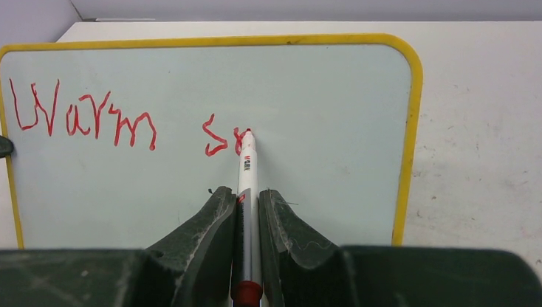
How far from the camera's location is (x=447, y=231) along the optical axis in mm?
347

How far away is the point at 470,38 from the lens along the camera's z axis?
0.538 m

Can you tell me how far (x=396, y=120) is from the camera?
186mm

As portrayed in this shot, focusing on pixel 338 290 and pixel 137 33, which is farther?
pixel 137 33

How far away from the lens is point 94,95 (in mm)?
248

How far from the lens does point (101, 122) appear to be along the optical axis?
251mm

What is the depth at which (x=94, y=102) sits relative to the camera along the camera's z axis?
24.9 cm

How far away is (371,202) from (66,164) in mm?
251

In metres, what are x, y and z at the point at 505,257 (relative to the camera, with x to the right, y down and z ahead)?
(0.024, 0.011, 0.034)

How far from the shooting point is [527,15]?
0.554 meters

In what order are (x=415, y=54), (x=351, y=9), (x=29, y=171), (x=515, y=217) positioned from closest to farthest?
(x=415, y=54) < (x=29, y=171) < (x=515, y=217) < (x=351, y=9)

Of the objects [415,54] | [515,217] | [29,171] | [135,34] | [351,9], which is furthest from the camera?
[135,34]

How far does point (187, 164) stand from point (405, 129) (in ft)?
0.482

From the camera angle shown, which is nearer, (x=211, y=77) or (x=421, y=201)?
(x=211, y=77)

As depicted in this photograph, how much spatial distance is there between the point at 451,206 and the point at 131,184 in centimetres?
33.3

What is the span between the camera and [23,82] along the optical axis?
10.52 inches

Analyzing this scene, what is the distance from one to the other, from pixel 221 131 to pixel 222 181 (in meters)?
0.036

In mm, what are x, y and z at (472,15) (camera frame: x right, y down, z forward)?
(350, -241, 573)

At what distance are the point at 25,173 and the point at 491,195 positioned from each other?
1.585 ft

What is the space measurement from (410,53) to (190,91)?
0.141 m

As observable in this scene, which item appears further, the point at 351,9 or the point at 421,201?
the point at 351,9

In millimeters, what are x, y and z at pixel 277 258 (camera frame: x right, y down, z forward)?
(1, 22, 67)

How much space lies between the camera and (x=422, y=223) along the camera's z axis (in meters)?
0.356
